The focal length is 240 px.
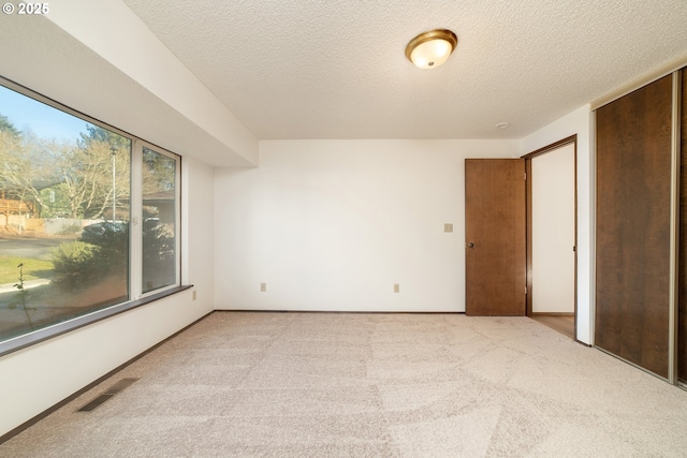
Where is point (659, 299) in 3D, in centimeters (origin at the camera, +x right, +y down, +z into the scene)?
(248, 56, 191)

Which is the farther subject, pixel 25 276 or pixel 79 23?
pixel 25 276

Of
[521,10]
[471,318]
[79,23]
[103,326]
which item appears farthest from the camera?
[471,318]

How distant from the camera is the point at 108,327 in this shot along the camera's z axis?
1.97 m

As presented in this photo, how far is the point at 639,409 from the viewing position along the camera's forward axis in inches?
62.5

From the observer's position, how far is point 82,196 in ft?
6.43

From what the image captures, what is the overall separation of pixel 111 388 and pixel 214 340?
0.86 metres

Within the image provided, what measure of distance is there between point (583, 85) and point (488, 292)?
244cm

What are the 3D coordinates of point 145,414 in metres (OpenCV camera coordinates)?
(-1.25, 1.17, 1.54)

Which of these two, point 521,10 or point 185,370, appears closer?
point 521,10

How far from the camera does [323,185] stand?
3.50 meters

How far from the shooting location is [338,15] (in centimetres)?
142

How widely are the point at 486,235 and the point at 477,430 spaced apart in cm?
252

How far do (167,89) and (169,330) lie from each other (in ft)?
7.69

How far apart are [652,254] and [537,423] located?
1.69 meters

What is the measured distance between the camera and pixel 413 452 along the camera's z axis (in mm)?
1288

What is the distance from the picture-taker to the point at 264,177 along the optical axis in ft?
11.6

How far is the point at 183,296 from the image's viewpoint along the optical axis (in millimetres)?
2861

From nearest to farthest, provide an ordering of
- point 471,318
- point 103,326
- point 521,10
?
point 521,10 < point 103,326 < point 471,318

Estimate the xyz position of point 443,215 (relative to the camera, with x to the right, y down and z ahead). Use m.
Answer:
(1.42, -0.20, 3.47)

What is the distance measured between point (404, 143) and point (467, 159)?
2.91 ft

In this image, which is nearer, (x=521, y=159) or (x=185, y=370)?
(x=185, y=370)

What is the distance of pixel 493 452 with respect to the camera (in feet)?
4.22
